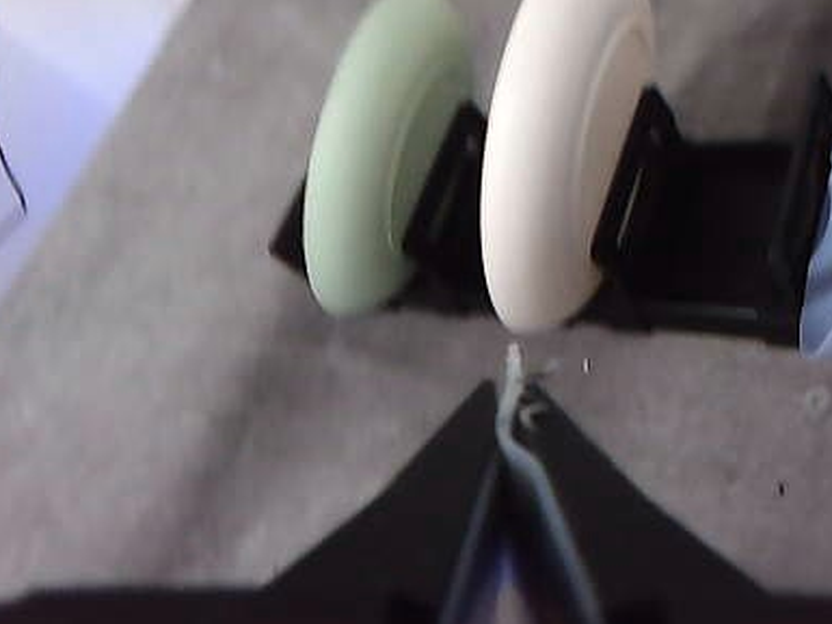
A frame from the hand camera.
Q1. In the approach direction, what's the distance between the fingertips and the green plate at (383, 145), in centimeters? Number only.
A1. 35.8

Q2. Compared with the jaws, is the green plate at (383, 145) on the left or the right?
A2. left

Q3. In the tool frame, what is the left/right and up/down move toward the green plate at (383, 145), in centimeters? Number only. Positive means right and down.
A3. -6.4, 7.2

